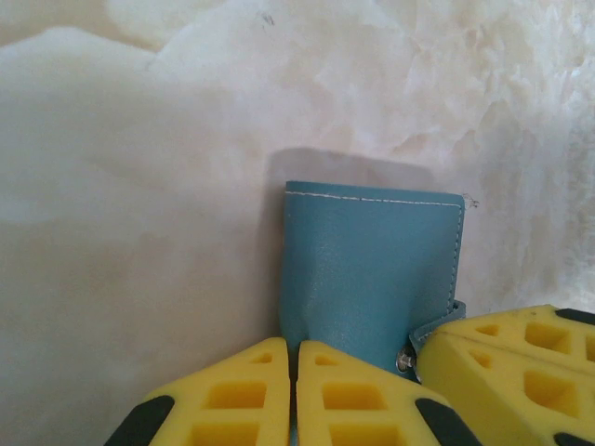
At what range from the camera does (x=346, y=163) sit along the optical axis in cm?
11.1

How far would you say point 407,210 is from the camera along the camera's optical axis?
0.107 metres

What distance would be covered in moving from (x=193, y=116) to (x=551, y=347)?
0.372ft

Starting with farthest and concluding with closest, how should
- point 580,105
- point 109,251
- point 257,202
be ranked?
point 580,105 > point 257,202 > point 109,251

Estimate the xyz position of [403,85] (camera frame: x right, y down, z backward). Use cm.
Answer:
(3.9, -4.8, -12.5)

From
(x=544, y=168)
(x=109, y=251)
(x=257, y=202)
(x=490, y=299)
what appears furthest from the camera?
(x=544, y=168)

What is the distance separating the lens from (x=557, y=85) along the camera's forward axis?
0.213m

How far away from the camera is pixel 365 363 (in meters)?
0.077

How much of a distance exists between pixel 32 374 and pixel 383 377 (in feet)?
0.215

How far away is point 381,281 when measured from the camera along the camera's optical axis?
4.07 inches

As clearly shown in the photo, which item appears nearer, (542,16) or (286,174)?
(286,174)

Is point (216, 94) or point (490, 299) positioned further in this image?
point (490, 299)

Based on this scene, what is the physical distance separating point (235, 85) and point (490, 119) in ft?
0.431

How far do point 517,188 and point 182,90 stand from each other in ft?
0.591

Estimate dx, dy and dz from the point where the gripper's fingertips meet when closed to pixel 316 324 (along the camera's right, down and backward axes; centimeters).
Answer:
(0.5, -1.0, 0.2)

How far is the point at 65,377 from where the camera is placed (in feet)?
0.228

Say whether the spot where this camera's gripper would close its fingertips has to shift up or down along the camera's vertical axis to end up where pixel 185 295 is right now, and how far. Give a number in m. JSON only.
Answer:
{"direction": "up", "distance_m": 0.018}

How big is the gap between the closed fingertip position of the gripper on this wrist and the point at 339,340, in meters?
0.013

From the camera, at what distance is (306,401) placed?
0.062 m

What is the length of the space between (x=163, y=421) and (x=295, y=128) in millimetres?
73

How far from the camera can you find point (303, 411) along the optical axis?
6.0cm

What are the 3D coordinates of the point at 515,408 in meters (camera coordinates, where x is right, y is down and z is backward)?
(0.049, 0.040, -0.079)

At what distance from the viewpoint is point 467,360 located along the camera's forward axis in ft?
0.301

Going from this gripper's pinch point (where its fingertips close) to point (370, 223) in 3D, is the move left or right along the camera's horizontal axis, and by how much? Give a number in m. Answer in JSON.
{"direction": "right", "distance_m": 0.021}

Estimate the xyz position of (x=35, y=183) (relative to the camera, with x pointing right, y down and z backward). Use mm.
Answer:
(-45, -8, -64)

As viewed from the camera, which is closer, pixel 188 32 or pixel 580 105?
pixel 188 32
